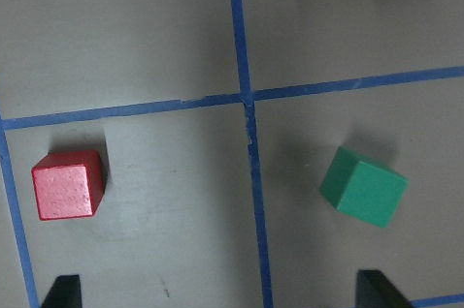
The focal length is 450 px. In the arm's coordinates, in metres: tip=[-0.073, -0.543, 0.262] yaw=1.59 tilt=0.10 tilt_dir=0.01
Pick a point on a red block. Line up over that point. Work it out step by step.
Red block: pixel (68, 184)
Spot straight below the gripper: (193, 123)
Offset right in the image ≈ -0.110 m
Offset up in the image ≈ -0.043 m
Image right, in the arm's axes = (cos(yaw), sin(yaw)) = (cos(1.59), sin(1.59)) = (-0.019, 1.000)
Image up, in the arm's axes = (-sin(yaw), cos(yaw)) = (-1.000, -0.019)
Move = offset right × image right + offset up × image up = -0.110 × (-0.019, 1.000) + (-0.043) × (-1.000, -0.019) = (0.045, -0.109) m
Target = tip + move = (-0.073, -0.543) + (0.045, -0.109) = (-0.028, -0.652) m
Distance to move = √(0.045² + (-0.109)²) = 0.118 m
Lined up to begin with (within 0.02 m)? 0.118 ≥ 0.02, so no
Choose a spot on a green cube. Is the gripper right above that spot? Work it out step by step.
Green cube: pixel (359, 186)
Spot straight below the gripper: (193, 123)
Offset right in the image ≈ 0.143 m
Offset up in the image ≈ -0.047 m
Image right, in the arm's axes = (cos(yaw), sin(yaw)) = (cos(1.59), sin(1.59)) = (-0.019, 1.000)
Image up, in the arm's axes = (-sin(yaw), cos(yaw)) = (-1.000, -0.019)
Move = offset right × image right + offset up × image up = 0.143 × (-0.019, 1.000) + (-0.047) × (-1.000, -0.019) = (0.044, 0.144) m
Target = tip + move = (-0.073, -0.543) + (0.044, 0.144) = (-0.029, -0.399) m
Distance to move = √(0.044² + 0.144²) = 0.151 m
Lined up (within 0.02 m)? 0.151 ≥ 0.02, so no
